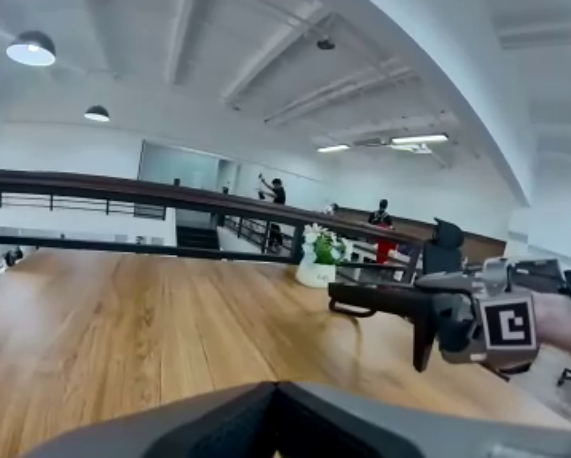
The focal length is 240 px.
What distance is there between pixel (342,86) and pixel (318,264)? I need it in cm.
Best guess: 398.0 centimeters.

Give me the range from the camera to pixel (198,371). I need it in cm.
Roughly 27.7 centimeters from the viewpoint.

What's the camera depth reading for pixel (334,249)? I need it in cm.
Depth: 72.5 centimeters.

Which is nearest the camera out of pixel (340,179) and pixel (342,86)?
The closer one is pixel (342,86).

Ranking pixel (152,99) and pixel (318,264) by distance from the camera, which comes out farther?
That's pixel (152,99).

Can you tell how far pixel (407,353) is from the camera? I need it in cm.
43.8 centimeters.

